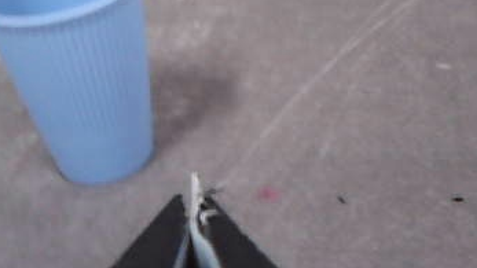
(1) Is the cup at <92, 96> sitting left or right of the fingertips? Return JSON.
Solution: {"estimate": "left"}
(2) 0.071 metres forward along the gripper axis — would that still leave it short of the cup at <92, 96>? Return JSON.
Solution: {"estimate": true}
